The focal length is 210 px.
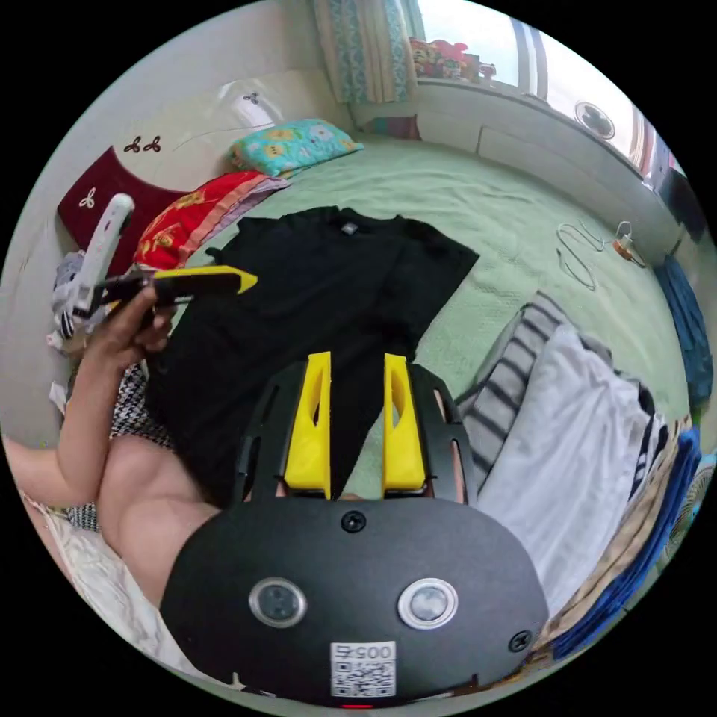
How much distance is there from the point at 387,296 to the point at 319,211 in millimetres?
271

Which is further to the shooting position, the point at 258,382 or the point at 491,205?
the point at 491,205

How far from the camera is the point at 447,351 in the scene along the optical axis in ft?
0.77

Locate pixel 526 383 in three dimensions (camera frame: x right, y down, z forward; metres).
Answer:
(0.166, 0.021, 0.169)

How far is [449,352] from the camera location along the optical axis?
0.763 ft

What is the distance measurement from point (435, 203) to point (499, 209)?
0.622 ft

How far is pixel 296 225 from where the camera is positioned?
365 mm

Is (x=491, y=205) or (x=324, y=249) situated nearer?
(x=324, y=249)

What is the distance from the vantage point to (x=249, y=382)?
0.25 m

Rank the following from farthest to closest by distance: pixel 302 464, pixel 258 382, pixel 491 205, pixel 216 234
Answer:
pixel 216 234
pixel 491 205
pixel 258 382
pixel 302 464

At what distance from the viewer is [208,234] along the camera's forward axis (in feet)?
1.44

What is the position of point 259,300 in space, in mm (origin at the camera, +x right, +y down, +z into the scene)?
(-156, -96, 293)

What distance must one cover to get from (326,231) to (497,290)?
0.30 metres

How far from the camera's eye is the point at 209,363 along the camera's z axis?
0.27 m

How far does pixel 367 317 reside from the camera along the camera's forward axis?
261mm

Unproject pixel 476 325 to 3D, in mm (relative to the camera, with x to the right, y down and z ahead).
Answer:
(148, -48, 240)

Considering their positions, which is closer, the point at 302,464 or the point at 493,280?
the point at 302,464

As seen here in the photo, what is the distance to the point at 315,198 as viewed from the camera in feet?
1.45

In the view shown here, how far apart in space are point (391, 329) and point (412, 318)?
0.03 m

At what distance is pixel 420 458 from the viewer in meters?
0.07

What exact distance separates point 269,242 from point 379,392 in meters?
0.36

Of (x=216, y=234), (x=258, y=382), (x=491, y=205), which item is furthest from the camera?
(x=216, y=234)

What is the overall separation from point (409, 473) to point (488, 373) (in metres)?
0.18
